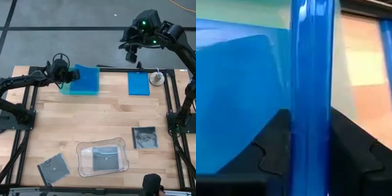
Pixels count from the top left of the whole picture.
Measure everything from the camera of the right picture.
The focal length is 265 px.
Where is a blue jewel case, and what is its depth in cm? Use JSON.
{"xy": [312, 46], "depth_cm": 8.8}
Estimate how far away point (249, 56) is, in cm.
25.8
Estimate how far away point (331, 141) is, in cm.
7.9
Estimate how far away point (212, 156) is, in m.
0.216
